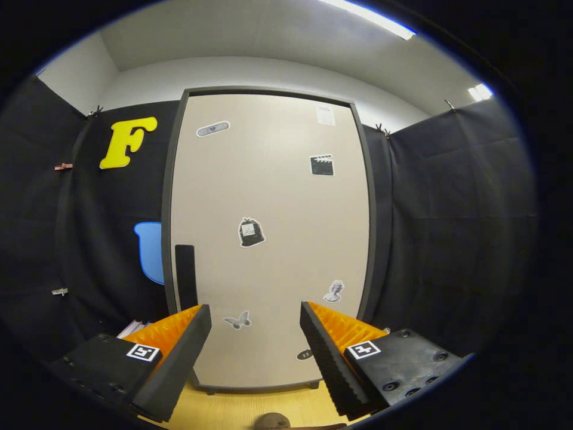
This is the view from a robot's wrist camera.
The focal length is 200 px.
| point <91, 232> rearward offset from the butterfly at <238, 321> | 224 mm |
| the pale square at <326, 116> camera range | 347 mm |
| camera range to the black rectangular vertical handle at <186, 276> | 271 mm |
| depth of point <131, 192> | 612 mm |
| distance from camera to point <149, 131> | 638 mm |
